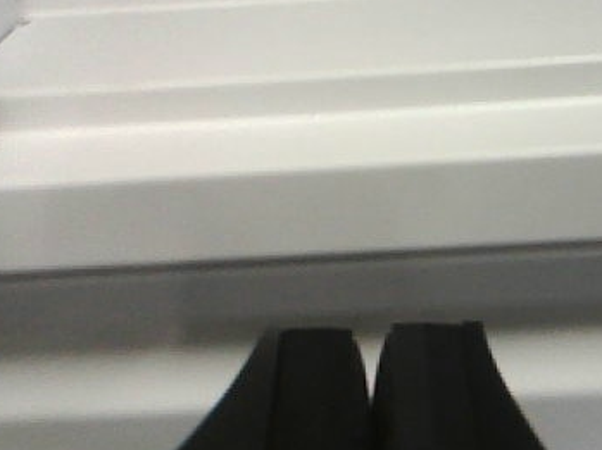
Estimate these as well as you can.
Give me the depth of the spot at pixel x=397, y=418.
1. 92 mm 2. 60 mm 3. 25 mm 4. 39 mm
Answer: 1. 92 mm
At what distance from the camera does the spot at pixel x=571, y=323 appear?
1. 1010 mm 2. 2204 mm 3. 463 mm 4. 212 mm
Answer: 4. 212 mm
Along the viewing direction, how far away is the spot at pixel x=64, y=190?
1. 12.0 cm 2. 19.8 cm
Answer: 2. 19.8 cm
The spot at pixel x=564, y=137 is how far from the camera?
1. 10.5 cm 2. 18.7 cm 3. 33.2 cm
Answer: 2. 18.7 cm
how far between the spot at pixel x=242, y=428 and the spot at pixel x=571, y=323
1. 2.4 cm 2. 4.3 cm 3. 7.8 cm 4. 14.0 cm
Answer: 4. 14.0 cm
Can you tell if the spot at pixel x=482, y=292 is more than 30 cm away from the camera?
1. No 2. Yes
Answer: 1. No
